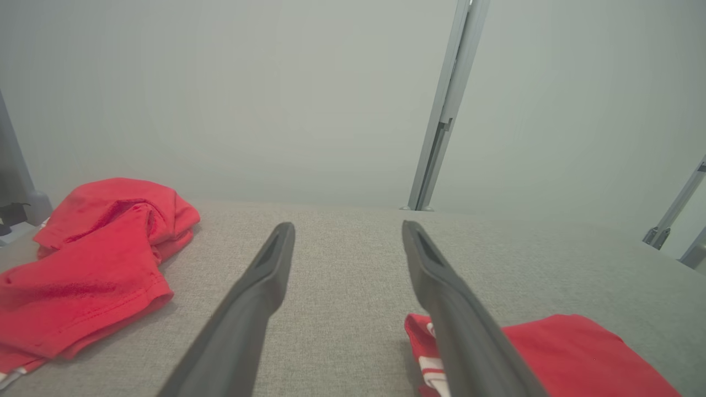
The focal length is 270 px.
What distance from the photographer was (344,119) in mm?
659

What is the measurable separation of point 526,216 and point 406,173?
1.496 feet

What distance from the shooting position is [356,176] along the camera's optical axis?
73.4 cm

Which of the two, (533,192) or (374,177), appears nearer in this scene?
(374,177)

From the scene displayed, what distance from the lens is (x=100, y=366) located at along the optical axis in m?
0.179

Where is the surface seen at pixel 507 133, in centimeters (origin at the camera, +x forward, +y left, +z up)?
(74.0, -42.4, 21.3)

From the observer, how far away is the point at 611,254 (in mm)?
427

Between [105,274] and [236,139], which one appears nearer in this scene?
[105,274]

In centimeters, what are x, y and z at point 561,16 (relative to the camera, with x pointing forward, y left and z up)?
(61.4, -49.3, 46.2)

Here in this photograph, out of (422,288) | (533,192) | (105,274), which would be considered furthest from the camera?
(533,192)

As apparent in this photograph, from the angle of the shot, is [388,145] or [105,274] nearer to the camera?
[105,274]

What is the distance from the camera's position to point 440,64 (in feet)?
2.083

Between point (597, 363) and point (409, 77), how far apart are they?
0.620 metres

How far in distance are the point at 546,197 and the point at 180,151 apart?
3.457 ft

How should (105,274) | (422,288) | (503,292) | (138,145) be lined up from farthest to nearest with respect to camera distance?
(138,145) > (503,292) > (105,274) > (422,288)

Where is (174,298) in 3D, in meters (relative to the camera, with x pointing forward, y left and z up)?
(0.238, 0.161, -0.079)

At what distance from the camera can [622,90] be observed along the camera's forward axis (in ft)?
2.333

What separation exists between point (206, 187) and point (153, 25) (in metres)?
0.352

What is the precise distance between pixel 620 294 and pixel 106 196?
0.619m

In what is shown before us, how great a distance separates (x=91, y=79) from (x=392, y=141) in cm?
67.7

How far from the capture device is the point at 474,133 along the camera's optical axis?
73.1 centimetres

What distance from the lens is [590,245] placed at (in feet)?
1.482

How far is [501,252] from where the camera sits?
37.7cm
